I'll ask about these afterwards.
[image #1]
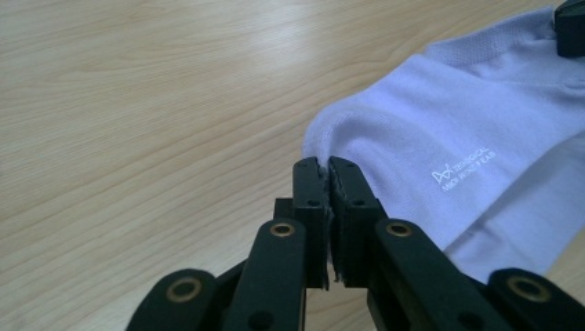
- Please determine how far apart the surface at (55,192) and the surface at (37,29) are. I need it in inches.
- About 6.6 inches.
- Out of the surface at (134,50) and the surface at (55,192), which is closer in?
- The surface at (55,192).
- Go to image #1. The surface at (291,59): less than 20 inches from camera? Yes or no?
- Yes.
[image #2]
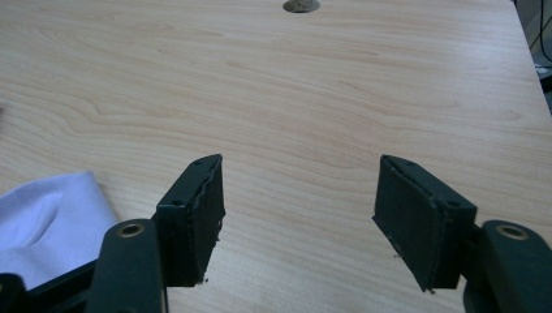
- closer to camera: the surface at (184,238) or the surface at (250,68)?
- The surface at (184,238).
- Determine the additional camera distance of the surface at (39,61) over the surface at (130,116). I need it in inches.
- About 3.0 inches.
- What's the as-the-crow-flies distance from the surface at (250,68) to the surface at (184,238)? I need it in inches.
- About 9.3 inches.
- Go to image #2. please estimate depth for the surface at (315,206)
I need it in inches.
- About 6.8 inches.
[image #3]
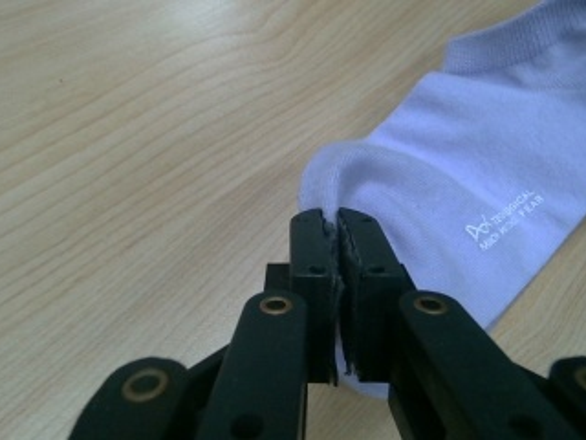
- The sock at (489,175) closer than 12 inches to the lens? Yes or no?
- Yes.
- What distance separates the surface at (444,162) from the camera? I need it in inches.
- About 6.3 inches.
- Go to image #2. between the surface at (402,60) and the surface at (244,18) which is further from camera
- The surface at (244,18).
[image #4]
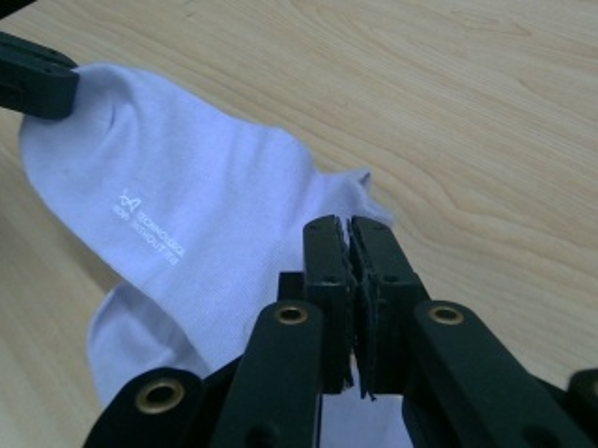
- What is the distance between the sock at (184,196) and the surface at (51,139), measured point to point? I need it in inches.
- About 2.6 inches.
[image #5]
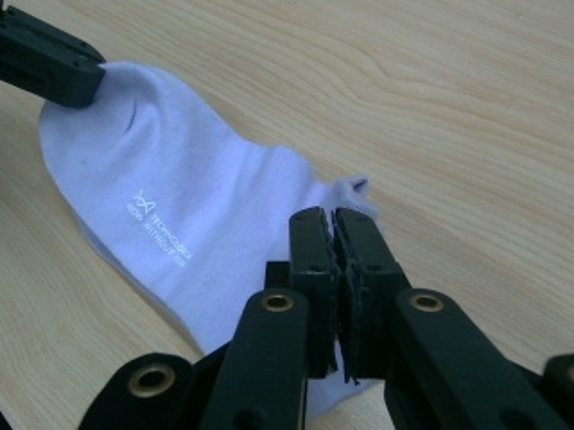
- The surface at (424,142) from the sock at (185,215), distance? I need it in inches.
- About 5.0 inches.
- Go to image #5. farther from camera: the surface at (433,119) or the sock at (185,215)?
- The surface at (433,119).
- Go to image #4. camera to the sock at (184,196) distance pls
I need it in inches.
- About 6.7 inches.
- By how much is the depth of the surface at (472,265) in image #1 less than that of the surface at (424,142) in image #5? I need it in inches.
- 1.5 inches.
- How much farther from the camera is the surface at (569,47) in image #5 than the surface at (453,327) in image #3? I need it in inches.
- 6.5 inches.
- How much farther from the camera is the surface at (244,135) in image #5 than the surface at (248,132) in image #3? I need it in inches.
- 1.3 inches.
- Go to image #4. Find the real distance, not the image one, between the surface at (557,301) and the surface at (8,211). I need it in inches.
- About 11.8 inches.
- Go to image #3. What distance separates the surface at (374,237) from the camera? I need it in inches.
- About 3.3 inches.
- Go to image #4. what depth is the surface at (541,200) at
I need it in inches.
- About 7.9 inches.
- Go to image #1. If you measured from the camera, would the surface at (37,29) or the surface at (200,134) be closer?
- The surface at (200,134).
